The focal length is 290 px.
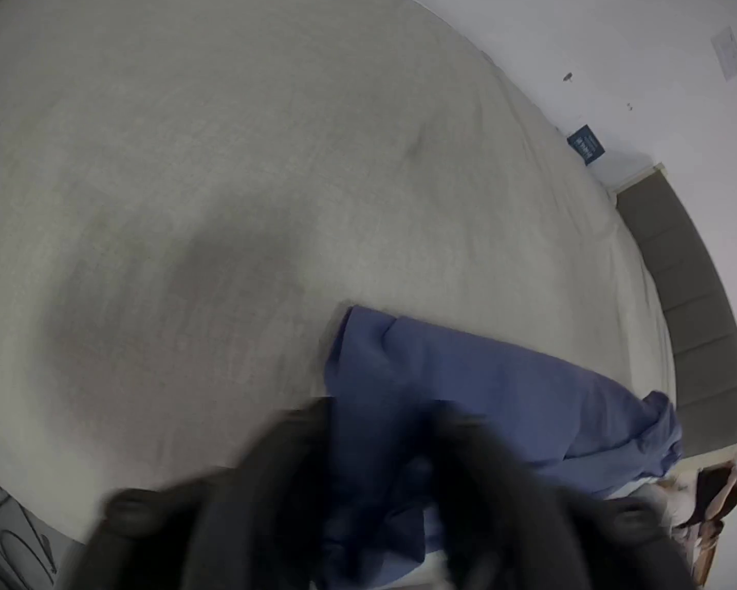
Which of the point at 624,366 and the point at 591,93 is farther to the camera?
the point at 591,93

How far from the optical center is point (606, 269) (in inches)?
17.03

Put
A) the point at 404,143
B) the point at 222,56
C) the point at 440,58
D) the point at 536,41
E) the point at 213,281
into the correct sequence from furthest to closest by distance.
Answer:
the point at 536,41 > the point at 440,58 > the point at 404,143 > the point at 222,56 > the point at 213,281

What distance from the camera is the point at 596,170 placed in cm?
97.7

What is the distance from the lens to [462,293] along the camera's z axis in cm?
18.1

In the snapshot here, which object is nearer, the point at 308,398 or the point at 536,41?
the point at 308,398

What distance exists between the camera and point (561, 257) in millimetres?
307

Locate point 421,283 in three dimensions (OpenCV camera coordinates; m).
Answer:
(0.030, -0.006, 0.164)

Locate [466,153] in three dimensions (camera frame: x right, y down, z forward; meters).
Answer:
(0.093, -0.135, 0.248)

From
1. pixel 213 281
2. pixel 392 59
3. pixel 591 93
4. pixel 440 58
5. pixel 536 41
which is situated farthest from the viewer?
pixel 591 93

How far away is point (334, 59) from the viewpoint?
194 millimetres

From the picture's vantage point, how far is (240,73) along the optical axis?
0.141 m

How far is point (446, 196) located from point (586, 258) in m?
0.328

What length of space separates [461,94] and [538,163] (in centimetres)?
18.4

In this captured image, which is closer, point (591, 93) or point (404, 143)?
point (404, 143)

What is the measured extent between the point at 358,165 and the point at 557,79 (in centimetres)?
114.3

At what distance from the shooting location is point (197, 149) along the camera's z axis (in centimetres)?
11.5

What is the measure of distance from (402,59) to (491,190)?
0.186 meters

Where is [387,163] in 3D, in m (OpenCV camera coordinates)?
(0.012, -0.087, 0.182)

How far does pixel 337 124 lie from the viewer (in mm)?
170

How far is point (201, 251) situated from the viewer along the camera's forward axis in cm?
10.5

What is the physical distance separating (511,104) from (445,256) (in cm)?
54.1

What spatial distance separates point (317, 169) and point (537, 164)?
0.402m
